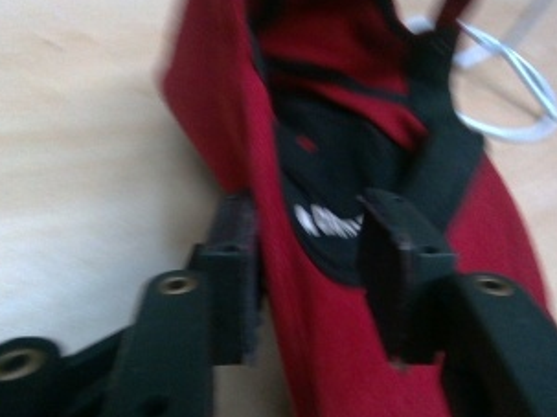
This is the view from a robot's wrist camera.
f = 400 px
Prompt: How far away from the viewer does the red fabric located at [317, 338] sit? Answer in a sentence. If it isn't there, say "not visible".
Response: The scene depth at the red fabric located at [317, 338] is 16.9 centimetres.

